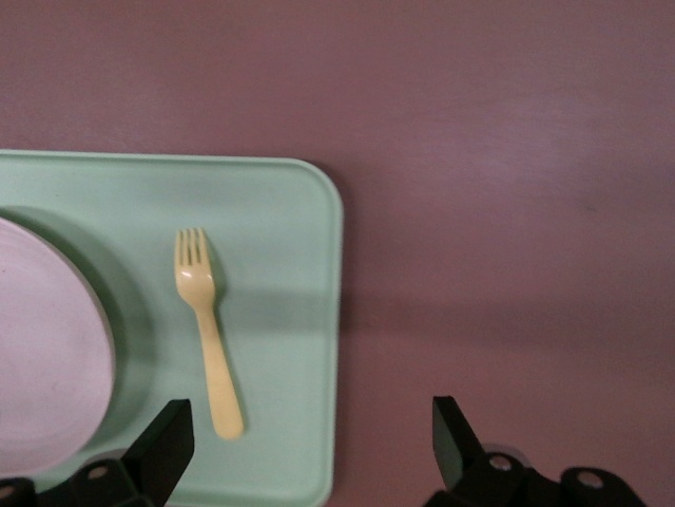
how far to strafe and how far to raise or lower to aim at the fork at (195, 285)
8.7cm to the left, then 2.5cm up
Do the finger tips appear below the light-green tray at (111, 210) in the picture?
yes
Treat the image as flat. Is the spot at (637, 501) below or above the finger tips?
below
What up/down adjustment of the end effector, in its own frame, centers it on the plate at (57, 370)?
4.2cm down
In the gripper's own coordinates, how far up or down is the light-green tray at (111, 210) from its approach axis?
7.6cm up
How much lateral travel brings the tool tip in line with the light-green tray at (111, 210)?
14.4cm to the left
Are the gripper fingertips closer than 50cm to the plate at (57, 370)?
yes
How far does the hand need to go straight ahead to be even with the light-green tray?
approx. 12.3cm
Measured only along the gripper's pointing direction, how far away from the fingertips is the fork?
approx. 12.0cm
